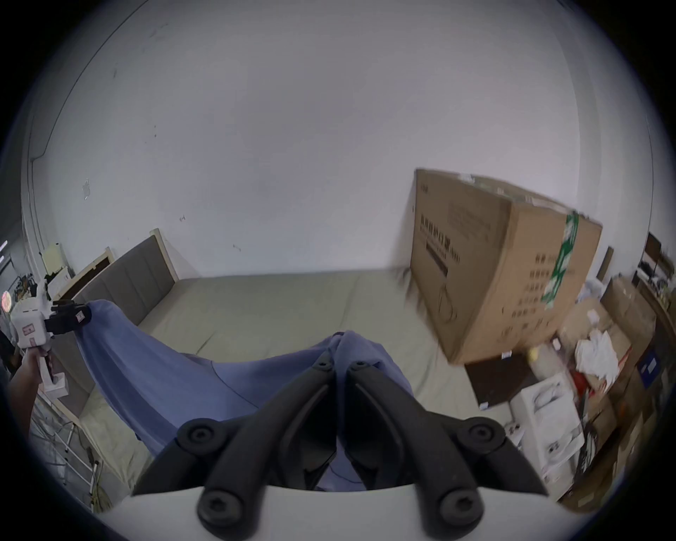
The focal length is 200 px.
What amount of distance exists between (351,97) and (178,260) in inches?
53.14

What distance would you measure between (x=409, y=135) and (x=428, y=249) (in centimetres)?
49.9

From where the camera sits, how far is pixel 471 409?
37.8 centimetres

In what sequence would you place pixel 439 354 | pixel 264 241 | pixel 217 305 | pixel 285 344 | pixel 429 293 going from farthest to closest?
pixel 264 241 > pixel 217 305 > pixel 429 293 > pixel 285 344 > pixel 439 354

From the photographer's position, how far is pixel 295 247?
0.994m

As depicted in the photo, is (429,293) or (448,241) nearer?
(448,241)

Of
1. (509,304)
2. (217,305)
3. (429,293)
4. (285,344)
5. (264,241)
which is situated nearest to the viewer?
(509,304)

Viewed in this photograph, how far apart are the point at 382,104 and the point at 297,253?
809mm

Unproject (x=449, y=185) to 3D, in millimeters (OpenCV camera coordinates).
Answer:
(341, -260, 515)

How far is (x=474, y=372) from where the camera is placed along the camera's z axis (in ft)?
1.563

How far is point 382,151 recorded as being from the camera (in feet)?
2.438

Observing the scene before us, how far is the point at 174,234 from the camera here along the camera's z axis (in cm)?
95.5

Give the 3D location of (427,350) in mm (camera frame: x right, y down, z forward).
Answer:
(295, 261, 579)

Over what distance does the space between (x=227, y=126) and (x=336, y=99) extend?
506 mm

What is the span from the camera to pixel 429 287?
749 millimetres

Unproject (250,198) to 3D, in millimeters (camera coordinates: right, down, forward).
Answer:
(-420, -346, 863)

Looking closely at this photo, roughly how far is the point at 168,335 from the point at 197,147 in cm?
90.8

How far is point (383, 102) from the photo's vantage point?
0.624 m

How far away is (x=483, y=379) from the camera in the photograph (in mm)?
444

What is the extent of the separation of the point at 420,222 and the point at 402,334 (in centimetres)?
48.3

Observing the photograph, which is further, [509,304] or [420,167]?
[420,167]

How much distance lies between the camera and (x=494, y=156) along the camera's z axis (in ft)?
2.237

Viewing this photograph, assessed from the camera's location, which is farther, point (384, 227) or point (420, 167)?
point (384, 227)
